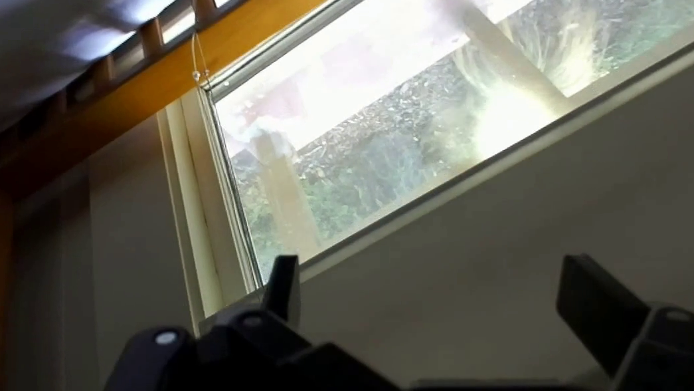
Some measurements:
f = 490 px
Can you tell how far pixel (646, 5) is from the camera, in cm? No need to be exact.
68 centimetres
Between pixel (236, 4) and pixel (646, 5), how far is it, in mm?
557 millimetres
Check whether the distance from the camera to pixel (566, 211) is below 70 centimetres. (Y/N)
Y
